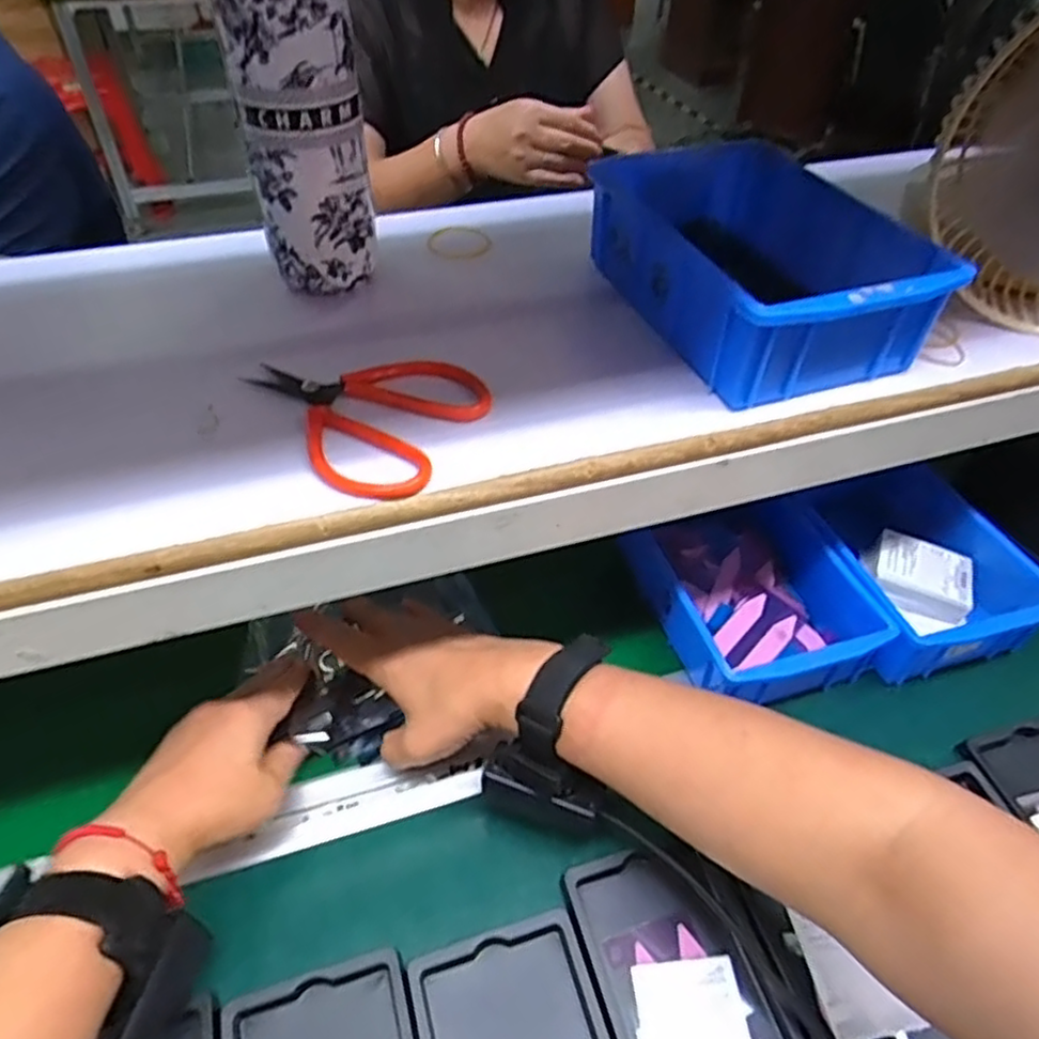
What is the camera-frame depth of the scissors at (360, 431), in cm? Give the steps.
Edges: (243, 380), (476, 375)
True size parallel to the image plane ~ 11.9 cm
Apparent size = sqrt((476 - 243)**2 + (380 - 375)**2) = 233 px
Focal length ~ 740 px
Distance = focal length * true size / apparent size = 740 * 11.9 / 233 = 37.8 cm
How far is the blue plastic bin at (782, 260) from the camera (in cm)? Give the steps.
Edges: (591, 170), (914, 362)
True size parallel to the image plane ~ 22.5 cm
Apparent size = sqrt((914 - 591)**2 + (362 - 170)**2) = 376 px
Distance = focal length * true size / apparent size = 740 * 22.5 / 376 = 44.3 cm
